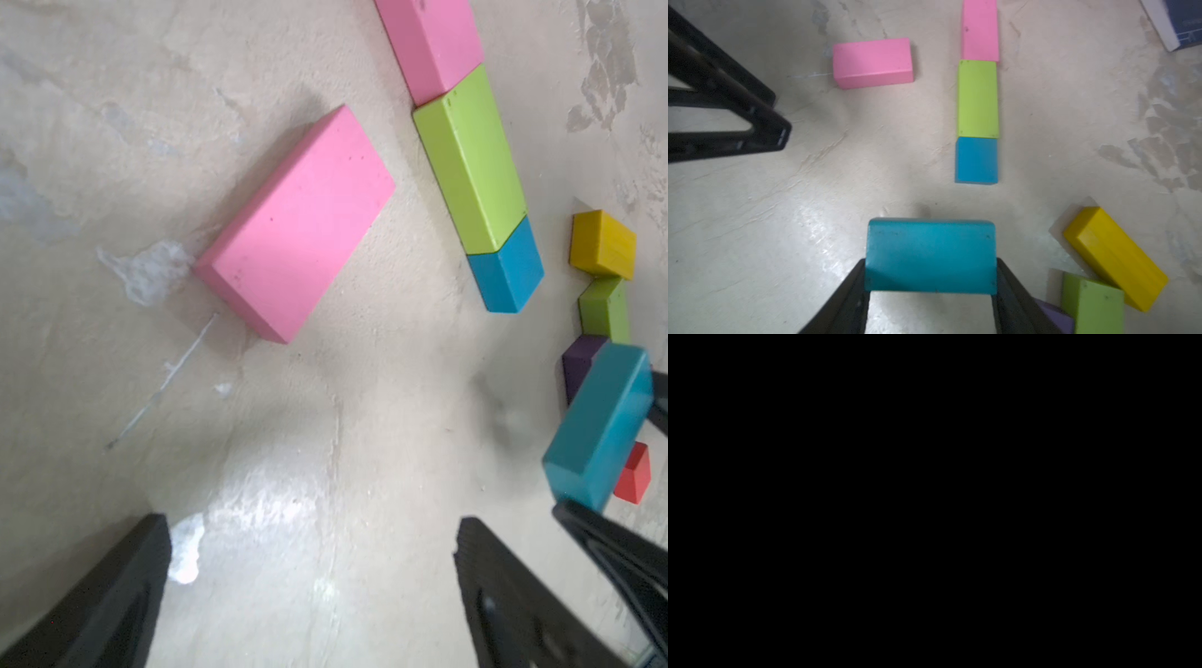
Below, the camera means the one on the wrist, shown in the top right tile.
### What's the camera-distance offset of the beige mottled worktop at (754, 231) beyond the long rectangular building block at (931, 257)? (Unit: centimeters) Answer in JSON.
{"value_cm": 4.4}

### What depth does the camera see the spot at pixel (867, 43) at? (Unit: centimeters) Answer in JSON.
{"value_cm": 15.0}

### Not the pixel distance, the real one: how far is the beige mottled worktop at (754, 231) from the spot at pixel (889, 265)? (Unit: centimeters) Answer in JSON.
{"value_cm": 11.5}

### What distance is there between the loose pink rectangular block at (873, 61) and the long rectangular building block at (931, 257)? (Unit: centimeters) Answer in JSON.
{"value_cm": 13.7}

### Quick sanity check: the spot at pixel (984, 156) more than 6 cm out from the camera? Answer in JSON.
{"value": true}

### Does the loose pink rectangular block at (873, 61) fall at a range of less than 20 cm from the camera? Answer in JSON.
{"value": true}

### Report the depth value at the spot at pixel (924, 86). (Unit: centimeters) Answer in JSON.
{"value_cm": 16.1}

